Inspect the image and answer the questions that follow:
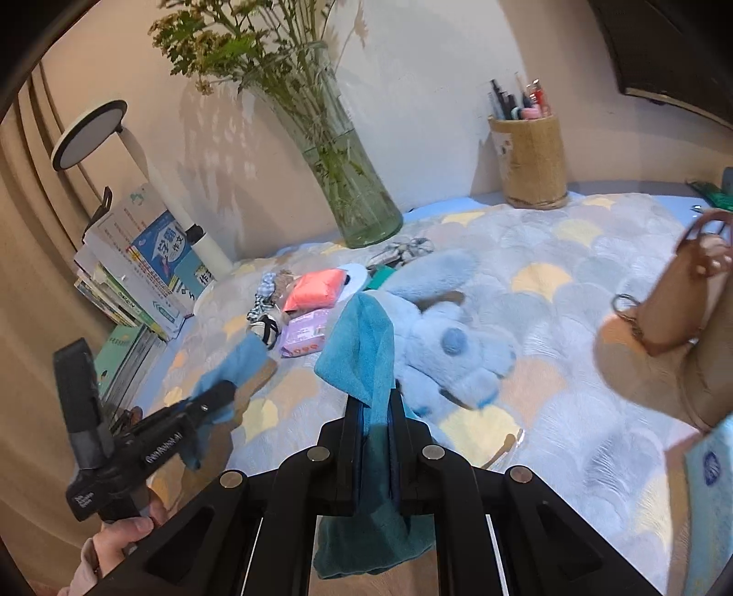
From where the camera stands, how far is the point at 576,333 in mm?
171

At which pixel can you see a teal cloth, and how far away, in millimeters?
[367, 349], 115 millimeters

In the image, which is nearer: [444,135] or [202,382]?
[202,382]

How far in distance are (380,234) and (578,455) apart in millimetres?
346

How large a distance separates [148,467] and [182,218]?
0.488 meters

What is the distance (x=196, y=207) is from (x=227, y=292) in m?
0.231

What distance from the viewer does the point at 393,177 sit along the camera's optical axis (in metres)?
0.391

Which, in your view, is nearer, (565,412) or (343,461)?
(343,461)

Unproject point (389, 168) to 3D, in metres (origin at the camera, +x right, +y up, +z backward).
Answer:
(0.030, 0.235, -0.381)

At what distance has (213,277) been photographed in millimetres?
525

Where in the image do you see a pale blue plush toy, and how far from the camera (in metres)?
(451, 342), 0.172 metres

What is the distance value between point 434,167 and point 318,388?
0.344 m

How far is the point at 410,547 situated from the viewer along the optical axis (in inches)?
2.67

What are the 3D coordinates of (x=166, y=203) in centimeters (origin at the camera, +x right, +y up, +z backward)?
(-38.5, 23.1, -40.0)

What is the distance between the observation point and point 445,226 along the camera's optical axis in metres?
0.330

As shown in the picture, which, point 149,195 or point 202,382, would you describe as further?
point 149,195

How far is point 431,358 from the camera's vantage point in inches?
6.83

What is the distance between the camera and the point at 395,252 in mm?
303

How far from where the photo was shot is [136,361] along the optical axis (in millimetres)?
433
